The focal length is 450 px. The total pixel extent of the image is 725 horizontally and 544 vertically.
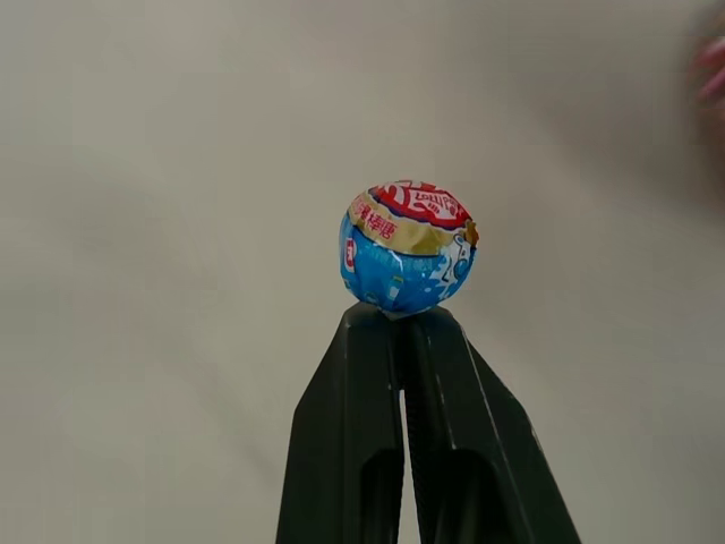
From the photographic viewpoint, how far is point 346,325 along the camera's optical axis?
8.1 centimetres

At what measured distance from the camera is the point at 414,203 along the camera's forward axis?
0.082m

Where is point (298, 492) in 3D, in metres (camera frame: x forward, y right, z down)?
(0.057, -0.007, 0.028)

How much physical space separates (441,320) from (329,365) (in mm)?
22

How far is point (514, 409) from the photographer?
6.6 centimetres

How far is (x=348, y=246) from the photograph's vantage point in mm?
84

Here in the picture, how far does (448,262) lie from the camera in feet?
0.257

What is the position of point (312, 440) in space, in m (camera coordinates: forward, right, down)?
(0.062, -0.006, 0.023)

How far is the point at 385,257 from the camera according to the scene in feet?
0.257

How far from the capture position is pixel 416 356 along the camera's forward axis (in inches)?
2.95

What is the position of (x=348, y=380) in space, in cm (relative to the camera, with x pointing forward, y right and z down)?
(6.8, -0.1, 1.6)

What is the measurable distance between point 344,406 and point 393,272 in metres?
0.025

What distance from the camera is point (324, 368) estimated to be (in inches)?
2.87

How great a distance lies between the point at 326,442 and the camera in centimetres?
6.1

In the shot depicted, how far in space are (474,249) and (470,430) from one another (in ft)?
0.111

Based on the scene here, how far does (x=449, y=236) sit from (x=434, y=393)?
0.028m
